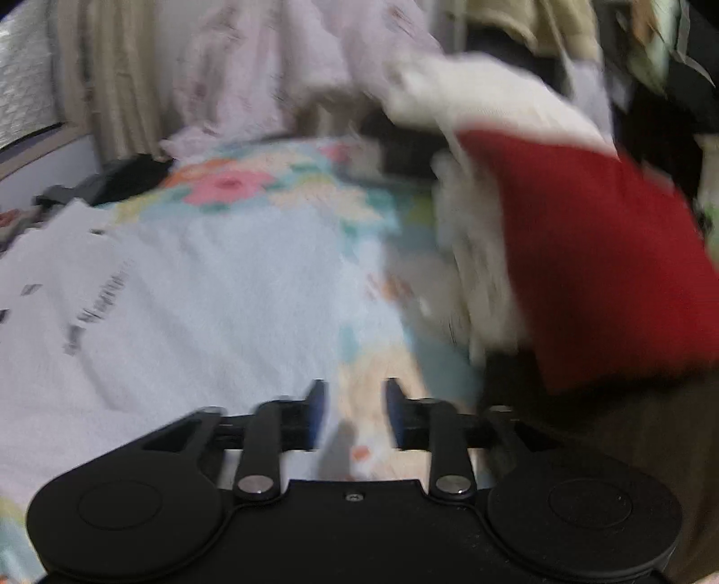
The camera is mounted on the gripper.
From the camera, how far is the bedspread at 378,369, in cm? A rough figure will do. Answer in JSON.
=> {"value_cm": 23}
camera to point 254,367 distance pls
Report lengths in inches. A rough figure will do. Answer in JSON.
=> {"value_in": 9}
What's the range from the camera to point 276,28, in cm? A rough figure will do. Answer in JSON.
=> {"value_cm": 67}
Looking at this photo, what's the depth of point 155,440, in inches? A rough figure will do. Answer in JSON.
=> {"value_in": 3}
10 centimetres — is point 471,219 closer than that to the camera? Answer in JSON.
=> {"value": false}
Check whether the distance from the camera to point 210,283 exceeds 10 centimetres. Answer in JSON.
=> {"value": true}
